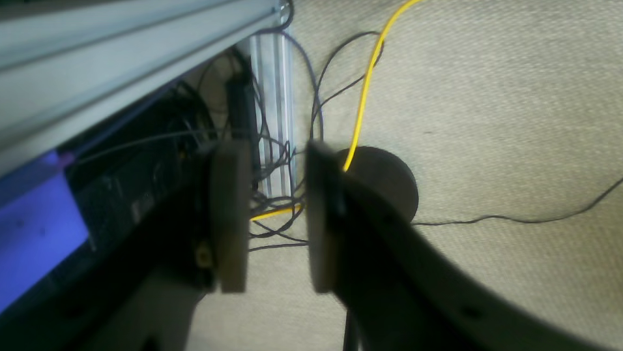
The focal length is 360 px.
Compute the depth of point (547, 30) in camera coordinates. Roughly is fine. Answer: 62 centimetres
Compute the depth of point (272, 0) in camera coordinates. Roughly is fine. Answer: 56 centimetres
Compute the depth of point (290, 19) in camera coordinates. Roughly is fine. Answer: 63 centimetres
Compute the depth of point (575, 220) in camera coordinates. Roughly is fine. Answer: 78 centimetres
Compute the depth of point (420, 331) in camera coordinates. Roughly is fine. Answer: 6 centimetres
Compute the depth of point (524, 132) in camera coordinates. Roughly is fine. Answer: 71 centimetres
